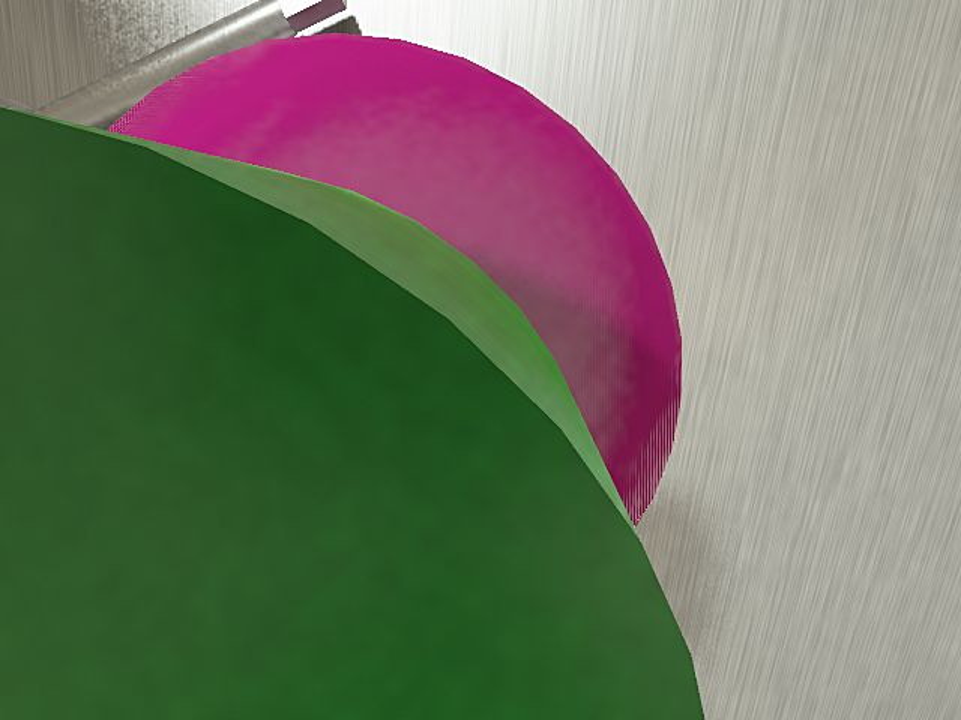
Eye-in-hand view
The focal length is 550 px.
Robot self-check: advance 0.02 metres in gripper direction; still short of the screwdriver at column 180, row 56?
No
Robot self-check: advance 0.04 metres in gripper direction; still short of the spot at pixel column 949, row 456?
No
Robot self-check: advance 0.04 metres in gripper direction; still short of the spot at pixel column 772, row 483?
No
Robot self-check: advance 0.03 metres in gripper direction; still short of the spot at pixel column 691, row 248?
No
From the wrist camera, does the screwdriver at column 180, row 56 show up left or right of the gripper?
left
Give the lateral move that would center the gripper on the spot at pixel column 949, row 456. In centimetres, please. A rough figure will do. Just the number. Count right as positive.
+11
